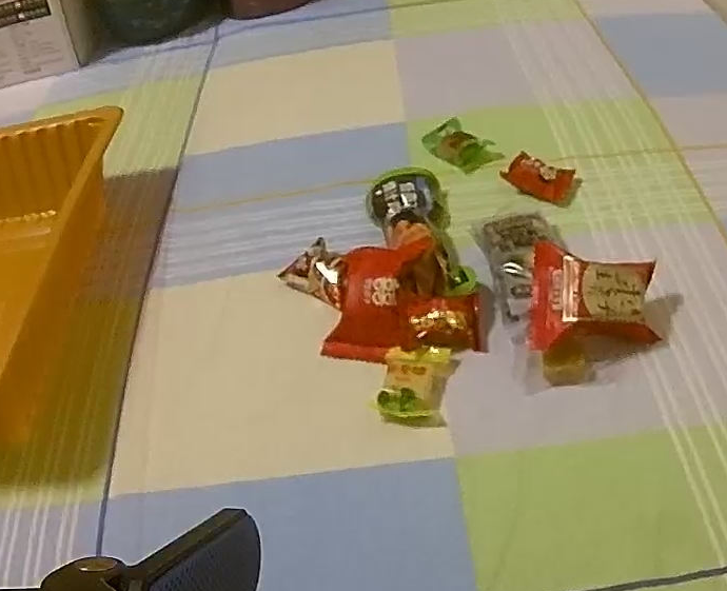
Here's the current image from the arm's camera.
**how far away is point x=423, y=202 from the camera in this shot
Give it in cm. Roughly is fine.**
46

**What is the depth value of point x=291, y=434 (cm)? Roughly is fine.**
37

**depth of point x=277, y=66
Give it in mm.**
668

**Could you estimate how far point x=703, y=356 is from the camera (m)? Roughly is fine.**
0.36

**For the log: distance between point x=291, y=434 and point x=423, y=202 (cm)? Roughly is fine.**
17

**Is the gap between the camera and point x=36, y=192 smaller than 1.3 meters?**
yes

